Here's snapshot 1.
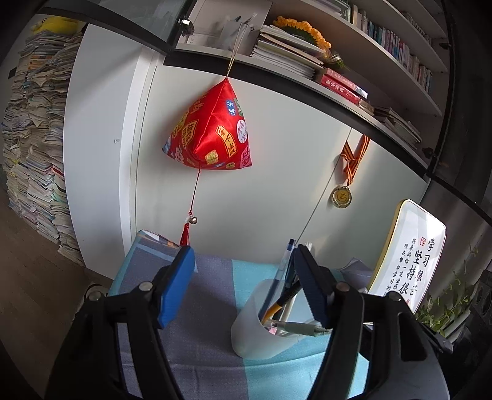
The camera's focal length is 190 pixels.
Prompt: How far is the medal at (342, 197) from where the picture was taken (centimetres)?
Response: Its depth is about 50.7cm.

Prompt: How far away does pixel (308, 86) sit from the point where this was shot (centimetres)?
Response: Looks like 38.9cm.

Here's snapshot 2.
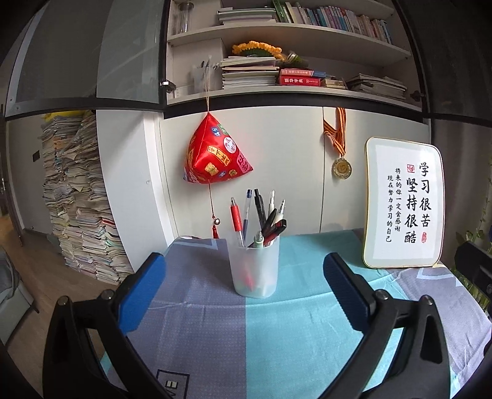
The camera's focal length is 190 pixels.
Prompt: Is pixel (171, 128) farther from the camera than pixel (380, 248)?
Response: Yes

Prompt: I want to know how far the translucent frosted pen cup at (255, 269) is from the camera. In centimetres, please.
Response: Depth: 22.7cm.

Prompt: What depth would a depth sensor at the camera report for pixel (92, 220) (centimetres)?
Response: It's roughly 73.2cm from the lens.

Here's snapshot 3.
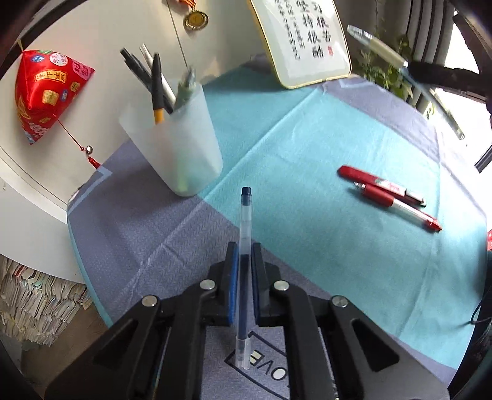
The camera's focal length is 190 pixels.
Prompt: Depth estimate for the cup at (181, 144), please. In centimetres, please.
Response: 13.5cm, roughly.

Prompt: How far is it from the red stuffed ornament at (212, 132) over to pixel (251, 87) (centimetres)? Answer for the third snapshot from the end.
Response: roughly 18.7cm

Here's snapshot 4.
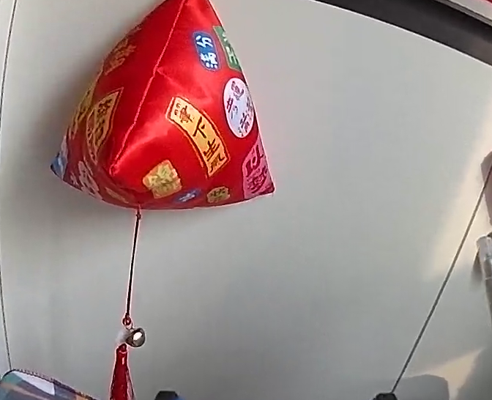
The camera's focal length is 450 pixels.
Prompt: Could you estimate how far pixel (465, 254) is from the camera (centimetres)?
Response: Roughly 47.3cm from the viewpoint.

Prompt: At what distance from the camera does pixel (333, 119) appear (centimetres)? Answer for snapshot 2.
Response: Roughly 50.2cm from the viewpoint.

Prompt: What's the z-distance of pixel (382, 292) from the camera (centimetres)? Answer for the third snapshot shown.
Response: 12.4cm, roughly.

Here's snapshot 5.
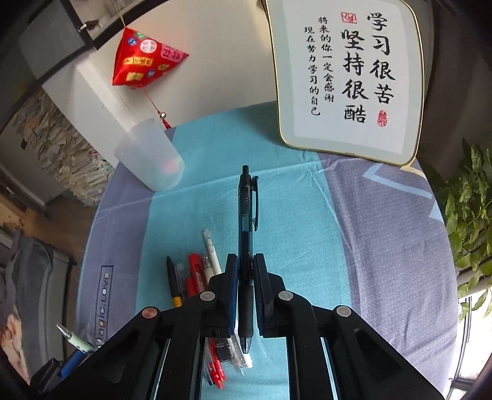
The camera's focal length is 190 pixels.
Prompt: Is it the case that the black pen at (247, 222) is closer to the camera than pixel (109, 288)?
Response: Yes

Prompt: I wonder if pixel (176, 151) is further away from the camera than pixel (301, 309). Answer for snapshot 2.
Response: Yes

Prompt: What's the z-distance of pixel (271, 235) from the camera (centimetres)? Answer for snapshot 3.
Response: The camera is 16.1cm from pixel (271, 235).

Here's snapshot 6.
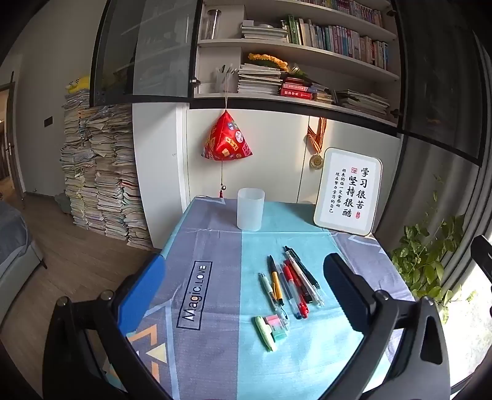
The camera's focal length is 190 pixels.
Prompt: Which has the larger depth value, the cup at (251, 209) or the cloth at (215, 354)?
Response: The cup lies farther out.

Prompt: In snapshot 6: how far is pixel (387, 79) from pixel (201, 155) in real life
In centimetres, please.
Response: It comes to 107.4cm.

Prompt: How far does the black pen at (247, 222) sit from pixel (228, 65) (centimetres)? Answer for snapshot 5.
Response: Close to 49.1cm.

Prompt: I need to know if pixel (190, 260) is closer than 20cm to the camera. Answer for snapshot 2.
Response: No

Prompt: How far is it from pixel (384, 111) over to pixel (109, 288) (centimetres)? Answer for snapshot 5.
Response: Close to 44.6cm.

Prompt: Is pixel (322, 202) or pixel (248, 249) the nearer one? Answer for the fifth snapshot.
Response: Pixel (248, 249) is in front.

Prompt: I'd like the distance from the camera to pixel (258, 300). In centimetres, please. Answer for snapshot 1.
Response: 17.0cm or so.

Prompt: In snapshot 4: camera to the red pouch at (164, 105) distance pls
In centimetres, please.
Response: 28.0cm from the camera.

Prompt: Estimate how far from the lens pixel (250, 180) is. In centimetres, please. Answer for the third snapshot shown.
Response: That's 18.8cm.

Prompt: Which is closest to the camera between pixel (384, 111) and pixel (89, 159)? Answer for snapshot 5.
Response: Pixel (384, 111) is nearer.

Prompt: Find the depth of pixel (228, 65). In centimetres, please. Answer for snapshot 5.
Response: Estimated at 40.9cm.

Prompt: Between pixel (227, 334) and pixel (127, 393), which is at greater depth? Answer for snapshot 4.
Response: Pixel (227, 334) is deeper.

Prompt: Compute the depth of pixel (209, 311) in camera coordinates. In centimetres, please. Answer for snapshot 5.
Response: Close to 7.4cm.

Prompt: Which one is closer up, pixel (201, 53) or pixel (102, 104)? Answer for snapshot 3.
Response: It looks like pixel (102, 104) is nearer.

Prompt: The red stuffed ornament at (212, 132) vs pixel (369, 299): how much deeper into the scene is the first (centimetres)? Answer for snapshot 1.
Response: Close to 21.1cm.

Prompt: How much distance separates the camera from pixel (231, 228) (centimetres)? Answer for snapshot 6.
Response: I'd estimate 50.0cm.

